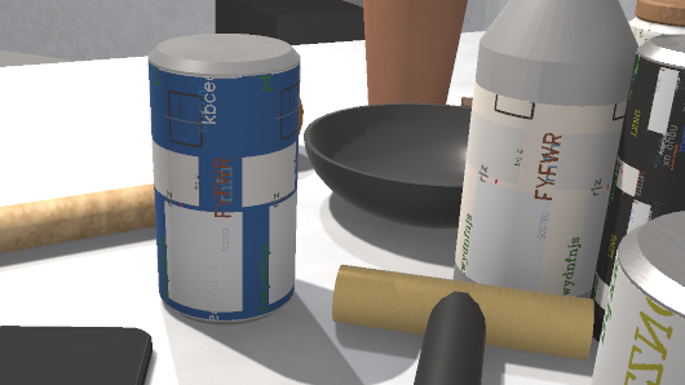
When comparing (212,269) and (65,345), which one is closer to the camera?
(65,345)

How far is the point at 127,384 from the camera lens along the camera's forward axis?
1.035 feet

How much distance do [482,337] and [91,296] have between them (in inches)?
7.34

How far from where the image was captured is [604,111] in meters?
0.354

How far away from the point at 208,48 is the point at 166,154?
0.161 feet

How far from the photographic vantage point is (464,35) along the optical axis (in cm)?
103.0

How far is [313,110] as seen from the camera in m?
0.704

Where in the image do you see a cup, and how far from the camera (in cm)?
(411, 39), 59.4 cm

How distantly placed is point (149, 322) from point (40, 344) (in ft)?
0.172

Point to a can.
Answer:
(225, 173)

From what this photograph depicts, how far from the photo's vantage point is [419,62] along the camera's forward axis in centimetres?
60.2

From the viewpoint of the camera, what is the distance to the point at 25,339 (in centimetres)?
34.1

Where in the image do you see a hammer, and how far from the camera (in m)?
[451,375], 0.304 m

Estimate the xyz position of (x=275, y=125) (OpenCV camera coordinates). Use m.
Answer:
(-0.028, -0.028, 0.347)

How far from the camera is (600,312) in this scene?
1.207 feet

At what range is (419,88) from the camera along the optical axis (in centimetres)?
61.2

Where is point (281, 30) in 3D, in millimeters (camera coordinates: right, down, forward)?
(-177, -465, 2375)

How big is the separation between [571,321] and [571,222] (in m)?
0.044
